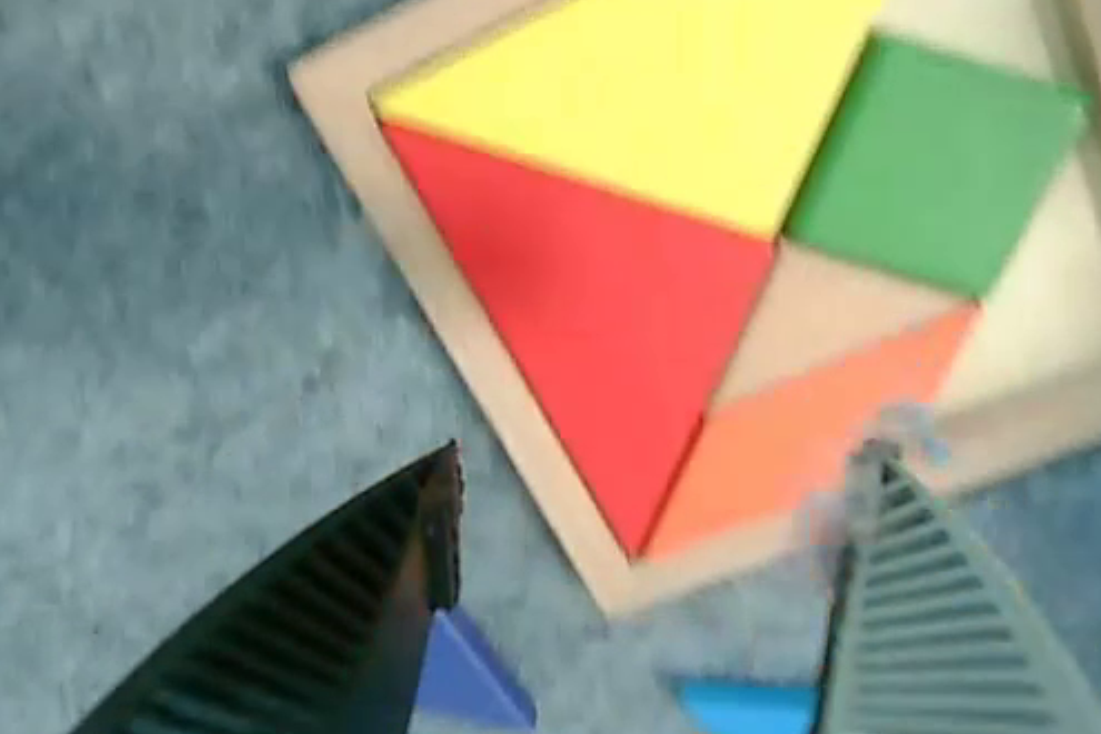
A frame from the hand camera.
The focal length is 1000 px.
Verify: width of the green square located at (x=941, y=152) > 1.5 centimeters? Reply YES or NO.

YES

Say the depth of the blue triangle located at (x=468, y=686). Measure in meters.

roughly 0.205 meters

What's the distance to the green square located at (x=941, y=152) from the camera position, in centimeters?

roughly 15.6 centimeters

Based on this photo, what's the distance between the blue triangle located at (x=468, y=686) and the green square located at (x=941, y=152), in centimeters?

roughly 13.4 centimeters

